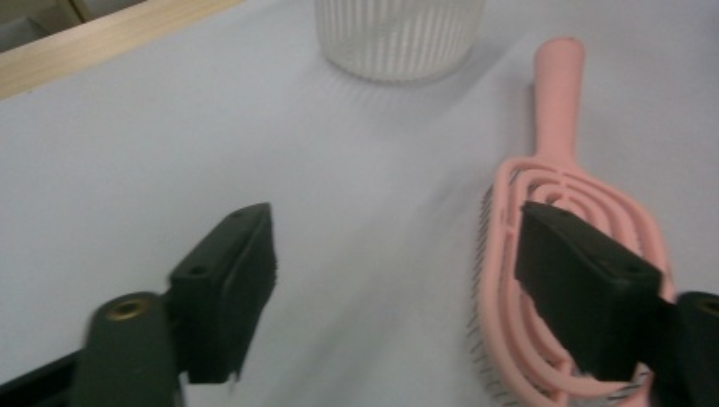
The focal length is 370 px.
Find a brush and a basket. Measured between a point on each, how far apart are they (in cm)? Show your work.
Brush: at (560, 170), depth ≈ 18.0 cm
Basket: at (399, 33), depth ≈ 22.1 cm
Difference in the image plane ≈ 11.4 cm
Depth difference = 22.1 - 18.0 = 4.1 cm
Distance = √(difference in the image plane² + depth difference²) = √(11.4² + 4.1²) = 12.1 cm
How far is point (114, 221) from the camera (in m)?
0.184
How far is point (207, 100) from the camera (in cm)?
23.9
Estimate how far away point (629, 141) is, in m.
0.233
